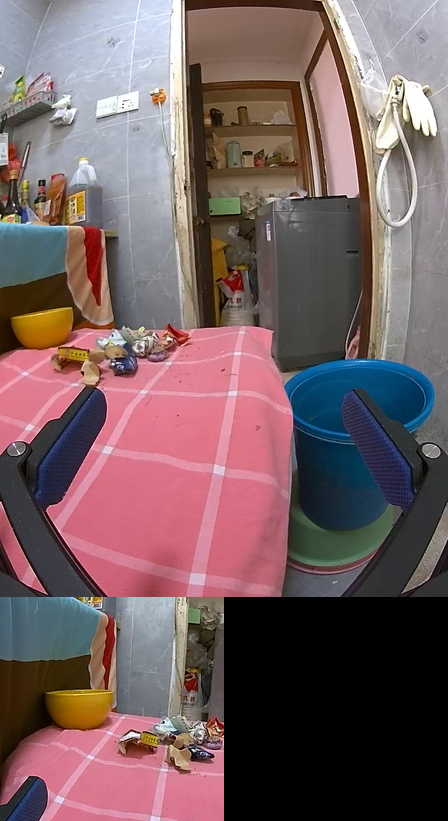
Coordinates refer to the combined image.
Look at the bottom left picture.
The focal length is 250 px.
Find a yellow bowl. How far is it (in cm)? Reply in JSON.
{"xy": [79, 709], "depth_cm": 40.1}
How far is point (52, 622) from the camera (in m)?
0.32
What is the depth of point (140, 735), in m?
0.37
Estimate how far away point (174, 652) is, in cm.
86.8
